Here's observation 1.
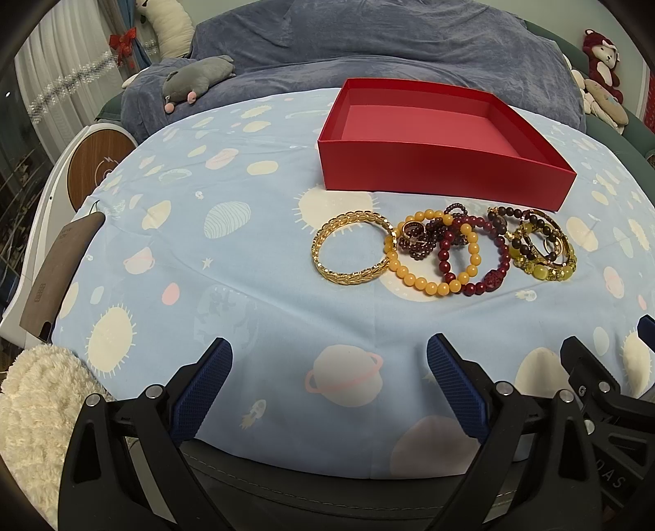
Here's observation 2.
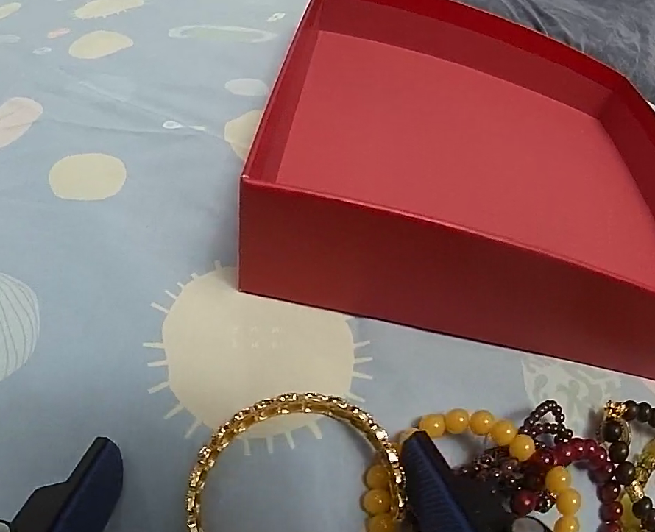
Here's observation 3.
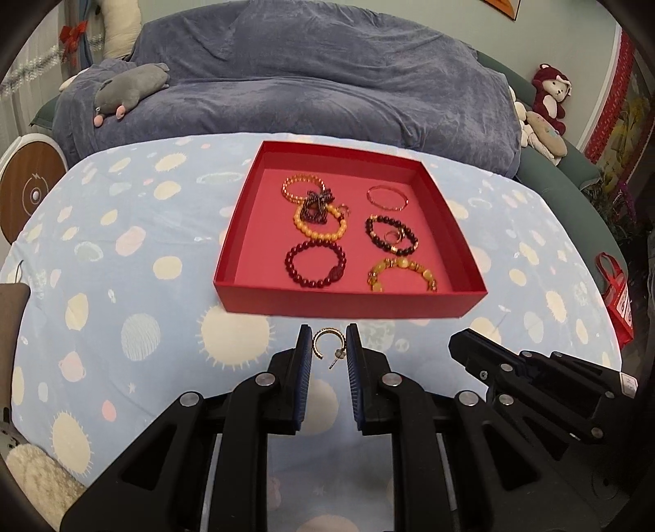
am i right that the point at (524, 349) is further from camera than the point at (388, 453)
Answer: yes
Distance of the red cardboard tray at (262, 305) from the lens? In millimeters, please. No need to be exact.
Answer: 200
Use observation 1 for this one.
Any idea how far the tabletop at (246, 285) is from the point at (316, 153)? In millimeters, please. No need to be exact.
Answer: 172
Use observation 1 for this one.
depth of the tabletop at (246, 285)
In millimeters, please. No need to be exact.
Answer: 162
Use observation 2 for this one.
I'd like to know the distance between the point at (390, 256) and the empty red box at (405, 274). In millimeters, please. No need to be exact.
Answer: 9
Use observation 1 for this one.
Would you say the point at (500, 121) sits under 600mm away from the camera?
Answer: yes
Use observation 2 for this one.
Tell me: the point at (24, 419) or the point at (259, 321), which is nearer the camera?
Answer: point at (24, 419)
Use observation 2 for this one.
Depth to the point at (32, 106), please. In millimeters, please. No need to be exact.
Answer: 198
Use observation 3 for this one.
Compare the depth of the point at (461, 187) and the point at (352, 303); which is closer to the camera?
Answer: point at (352, 303)
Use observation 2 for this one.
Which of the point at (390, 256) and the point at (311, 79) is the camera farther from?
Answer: point at (311, 79)
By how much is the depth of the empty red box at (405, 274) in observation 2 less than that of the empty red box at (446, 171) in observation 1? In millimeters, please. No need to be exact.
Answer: 45
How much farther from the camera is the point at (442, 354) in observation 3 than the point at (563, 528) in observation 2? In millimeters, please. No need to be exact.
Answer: 108
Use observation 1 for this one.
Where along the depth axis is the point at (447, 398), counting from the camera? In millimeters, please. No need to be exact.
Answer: 85
